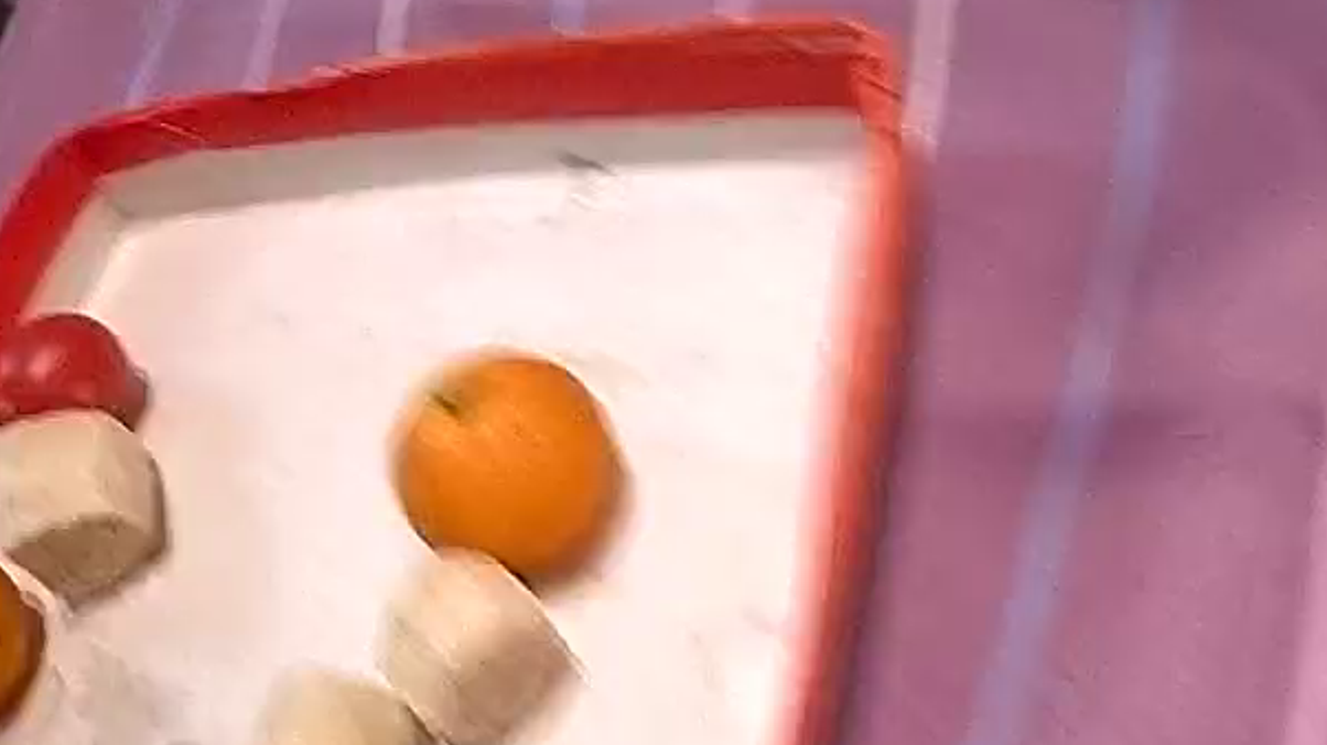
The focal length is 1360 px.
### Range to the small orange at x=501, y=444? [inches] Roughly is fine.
It's 8 inches away.

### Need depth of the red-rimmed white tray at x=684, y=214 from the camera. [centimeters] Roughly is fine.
25 centimeters or so.

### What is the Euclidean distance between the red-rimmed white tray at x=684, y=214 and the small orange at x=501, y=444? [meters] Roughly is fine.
That's roughly 0.07 meters.

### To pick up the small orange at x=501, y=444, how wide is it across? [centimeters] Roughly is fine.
I'd say 3 centimeters.

